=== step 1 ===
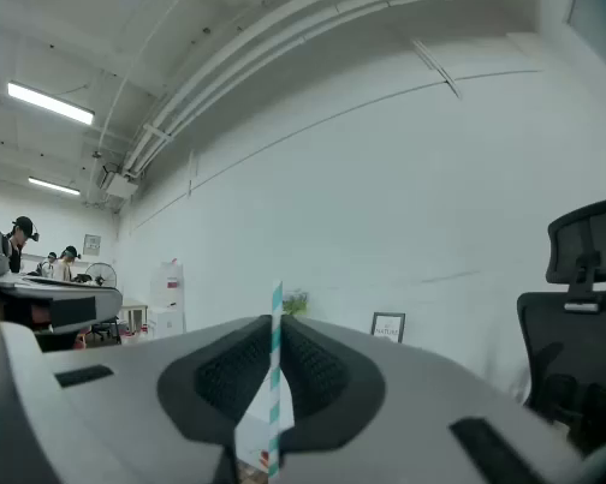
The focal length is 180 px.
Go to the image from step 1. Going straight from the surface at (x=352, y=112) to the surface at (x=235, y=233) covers 130.5 cm.
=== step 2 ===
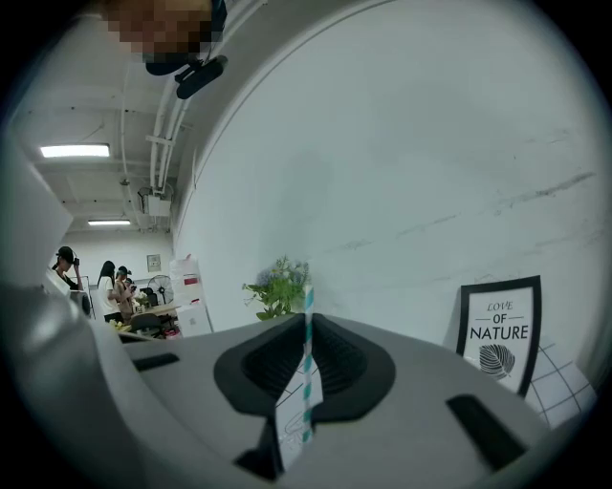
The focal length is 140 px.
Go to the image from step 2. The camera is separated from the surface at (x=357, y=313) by 32.8 cm.
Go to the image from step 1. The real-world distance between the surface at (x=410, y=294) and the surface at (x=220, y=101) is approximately 302.3 cm.
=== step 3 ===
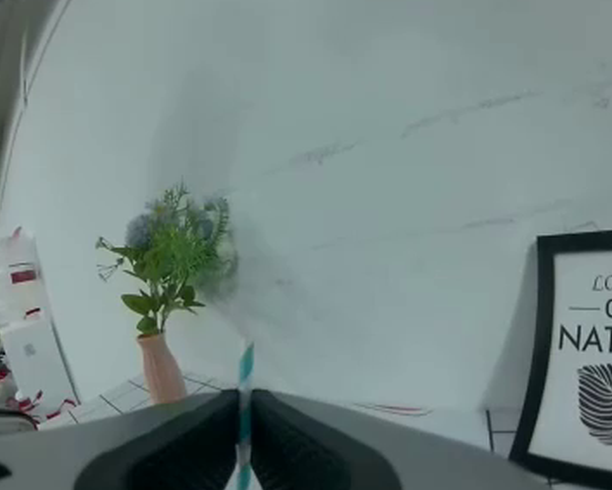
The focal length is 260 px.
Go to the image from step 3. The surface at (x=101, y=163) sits 53.1 cm from the camera.
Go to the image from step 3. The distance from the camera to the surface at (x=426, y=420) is 26.4 cm.
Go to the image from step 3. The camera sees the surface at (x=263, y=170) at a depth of 34.4 cm.
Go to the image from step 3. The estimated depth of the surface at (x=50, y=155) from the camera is 72.6 cm.
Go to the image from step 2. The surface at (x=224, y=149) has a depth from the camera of 87.1 cm.
